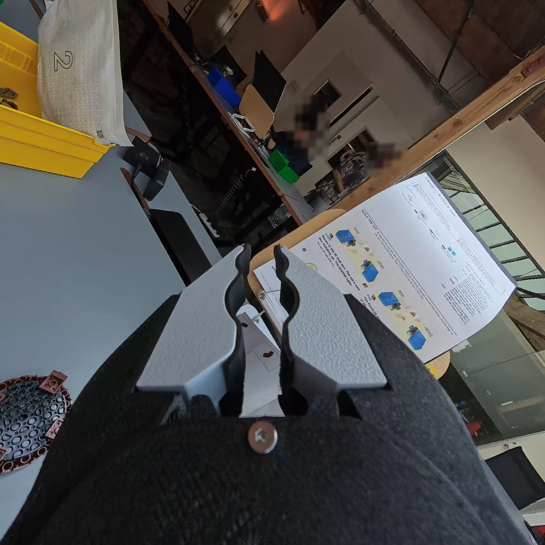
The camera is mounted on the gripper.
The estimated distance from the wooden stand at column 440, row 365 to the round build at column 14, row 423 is 55 centimetres.
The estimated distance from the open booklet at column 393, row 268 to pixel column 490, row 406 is 469 centimetres.
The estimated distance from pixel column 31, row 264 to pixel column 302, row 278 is 39 centimetres.
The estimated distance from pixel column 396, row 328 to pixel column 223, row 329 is 41 centimetres.
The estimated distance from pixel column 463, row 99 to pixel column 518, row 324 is 319 centimetres.
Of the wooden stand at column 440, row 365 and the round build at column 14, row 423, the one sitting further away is the wooden stand.
